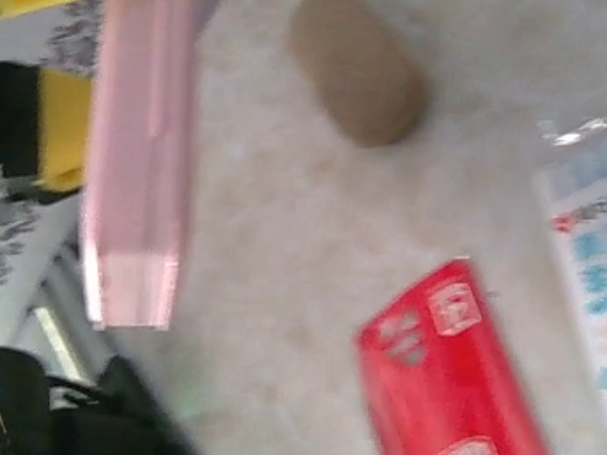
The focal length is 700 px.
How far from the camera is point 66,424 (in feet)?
1.413

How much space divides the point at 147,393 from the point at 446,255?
0.866 ft

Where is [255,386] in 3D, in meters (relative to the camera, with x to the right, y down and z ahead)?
(-0.028, 0.096, 0.431)

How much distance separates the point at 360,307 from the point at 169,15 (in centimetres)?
21.4

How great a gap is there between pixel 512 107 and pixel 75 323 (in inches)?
17.93

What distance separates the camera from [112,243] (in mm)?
196

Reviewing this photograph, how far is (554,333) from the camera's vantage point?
29.7cm

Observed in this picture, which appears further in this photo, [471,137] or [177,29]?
[471,137]

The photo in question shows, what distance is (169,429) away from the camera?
479 millimetres

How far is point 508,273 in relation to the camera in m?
0.324

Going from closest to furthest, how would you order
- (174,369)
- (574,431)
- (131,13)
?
(131,13), (574,431), (174,369)

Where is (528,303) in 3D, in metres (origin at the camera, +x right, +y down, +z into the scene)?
(0.101, 0.034, 0.312)

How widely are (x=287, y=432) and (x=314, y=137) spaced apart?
0.629ft

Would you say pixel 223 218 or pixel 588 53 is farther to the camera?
pixel 223 218

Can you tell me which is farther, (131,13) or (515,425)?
(515,425)

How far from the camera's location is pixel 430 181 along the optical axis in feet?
1.246

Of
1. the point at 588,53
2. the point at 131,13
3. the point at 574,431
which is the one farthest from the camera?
the point at 588,53

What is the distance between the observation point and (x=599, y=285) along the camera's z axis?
11.35 inches

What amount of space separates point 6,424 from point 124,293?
222 millimetres

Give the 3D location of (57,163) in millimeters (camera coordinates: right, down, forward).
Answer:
(-100, -26, 288)

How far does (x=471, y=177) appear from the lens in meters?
0.359

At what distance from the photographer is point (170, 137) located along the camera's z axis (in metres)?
0.205

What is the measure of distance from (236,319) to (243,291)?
1.9cm
